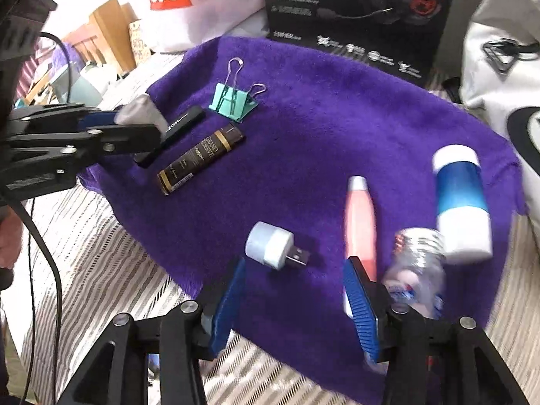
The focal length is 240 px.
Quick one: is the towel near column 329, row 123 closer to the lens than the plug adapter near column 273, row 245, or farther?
farther

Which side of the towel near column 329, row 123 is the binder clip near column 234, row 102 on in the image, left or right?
left

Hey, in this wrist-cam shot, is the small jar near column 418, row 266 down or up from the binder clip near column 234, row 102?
down

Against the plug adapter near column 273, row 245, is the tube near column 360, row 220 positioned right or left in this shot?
right

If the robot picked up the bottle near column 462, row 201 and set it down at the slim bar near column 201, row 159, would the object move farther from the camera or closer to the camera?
farther

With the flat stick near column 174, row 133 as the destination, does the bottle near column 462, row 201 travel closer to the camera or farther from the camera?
farther

